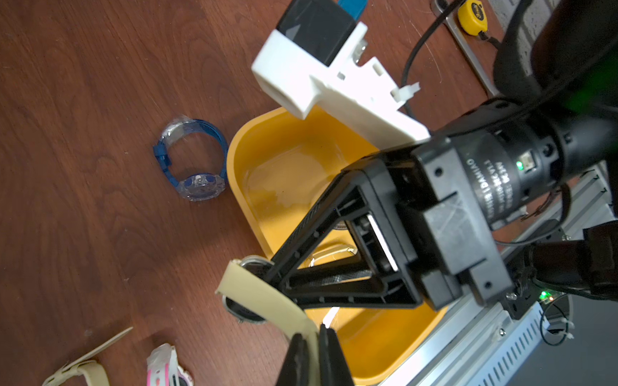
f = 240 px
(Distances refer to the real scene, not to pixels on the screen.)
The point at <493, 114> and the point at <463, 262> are 73 mm apart.
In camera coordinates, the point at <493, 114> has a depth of 118 mm.
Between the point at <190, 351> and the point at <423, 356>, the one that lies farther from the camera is the point at <423, 356>.
